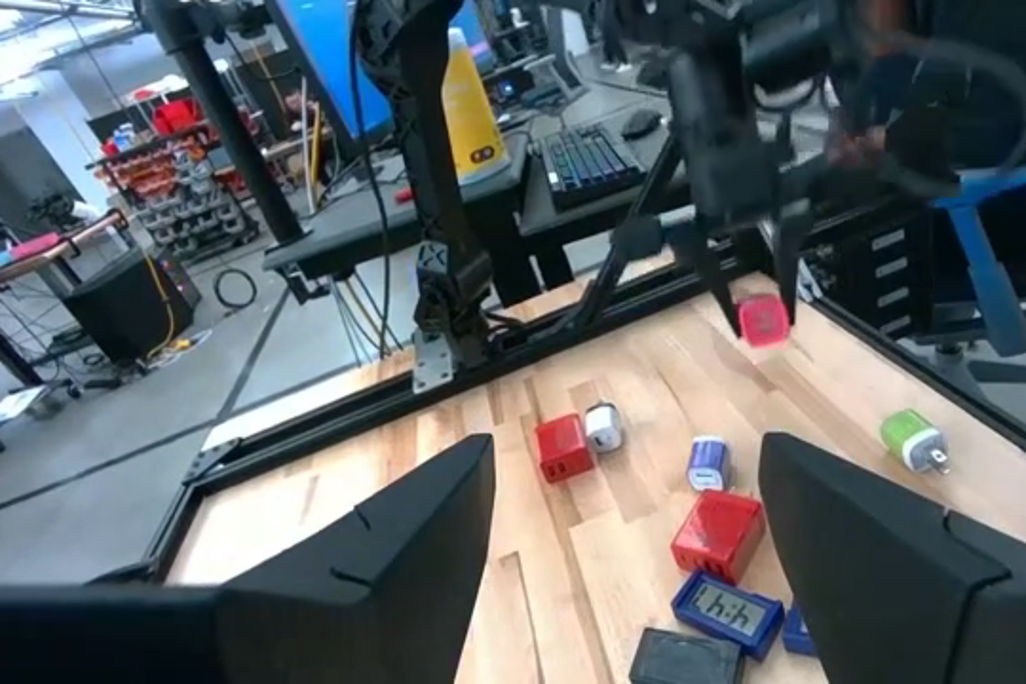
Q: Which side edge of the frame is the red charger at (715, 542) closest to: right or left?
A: Right.
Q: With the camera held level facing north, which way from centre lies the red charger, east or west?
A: East.
